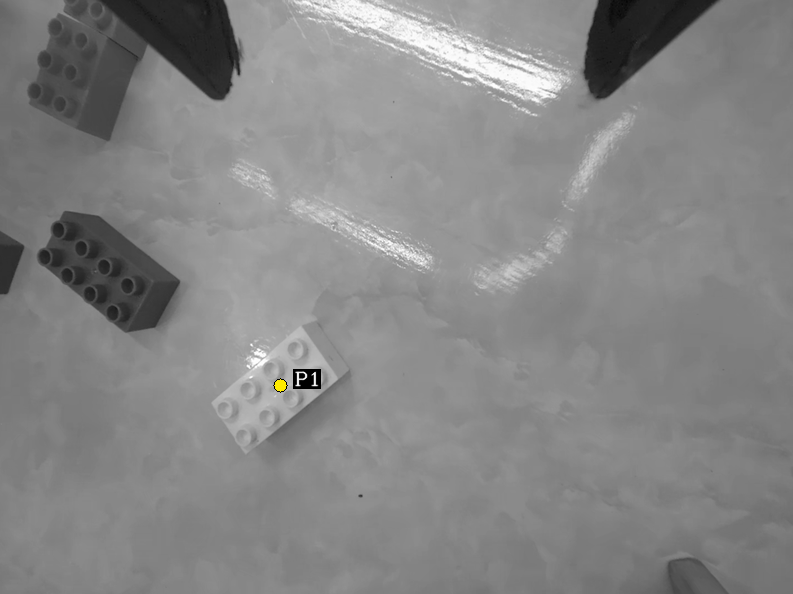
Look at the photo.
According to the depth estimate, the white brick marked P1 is 18.6 centimeters from the camera.
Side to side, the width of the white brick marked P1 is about 2.9 centimeters.
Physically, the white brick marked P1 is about 6.7 centimeters in length.
